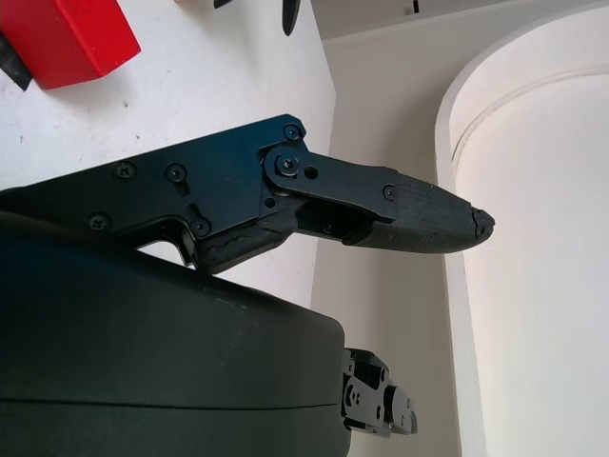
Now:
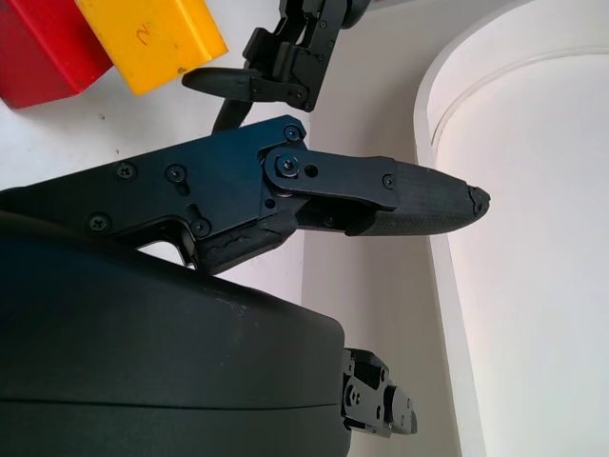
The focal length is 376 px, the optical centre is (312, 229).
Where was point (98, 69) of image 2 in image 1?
[124, 54]
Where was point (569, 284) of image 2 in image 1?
[586, 307]
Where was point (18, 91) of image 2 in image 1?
[49, 73]
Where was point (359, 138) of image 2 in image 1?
[379, 148]
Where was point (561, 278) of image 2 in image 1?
[578, 301]
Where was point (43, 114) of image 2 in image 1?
[70, 95]
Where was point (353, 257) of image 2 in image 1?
[365, 265]
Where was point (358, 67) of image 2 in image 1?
[383, 78]
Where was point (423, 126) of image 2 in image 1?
[445, 140]
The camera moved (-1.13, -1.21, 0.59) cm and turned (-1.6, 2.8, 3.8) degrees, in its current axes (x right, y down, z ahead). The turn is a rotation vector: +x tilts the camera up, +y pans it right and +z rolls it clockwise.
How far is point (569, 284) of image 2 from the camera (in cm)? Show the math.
Match in image 1: (586, 307)
Lens distortion: small
Without the rotation = (586, 307) rotated by (1.6, -2.8, -3.8) degrees = (562, 277)
Disparity in x = 562 - 569 = -7 px, too small to triangulate
Estimated depth ≈ 72.3 cm
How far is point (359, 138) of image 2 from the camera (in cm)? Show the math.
Match in image 1: (379, 148)
Lens distortion: small
Without the rotation = (379, 148) rotated by (1.6, -2.8, -3.8) degrees = (355, 134)
Disparity in x = 355 - 359 = -4 px, too small to triangulate
Estimated depth ≈ 100.4 cm
